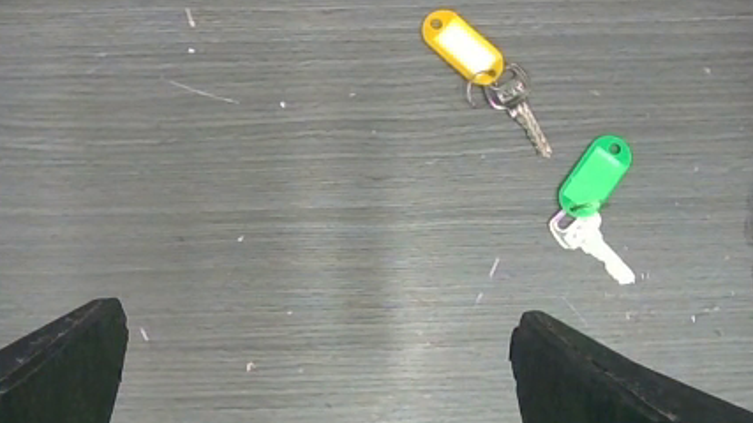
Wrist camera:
On the screen, to get to the green key, which vertical direction does the yellow tag need to take?
Answer:
Down
To bring the yellow tag to the green key, is the motion to the right or to the left in the image?
Answer:
Right
If the gripper moves 10 centimeters straight forward, do its fingertips overshoot the position level with the yellow tag? Answer yes or no.
Answer:
No
Determine whether a 20 centimeters forward translation of the gripper moves the fingertips beyond the point level with the green key. Answer yes or no.
Answer:
Yes
